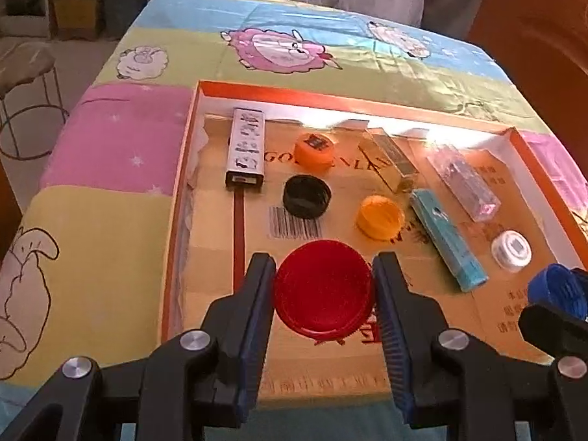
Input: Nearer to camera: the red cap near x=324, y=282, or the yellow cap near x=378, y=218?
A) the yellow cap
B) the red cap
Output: B) the red cap
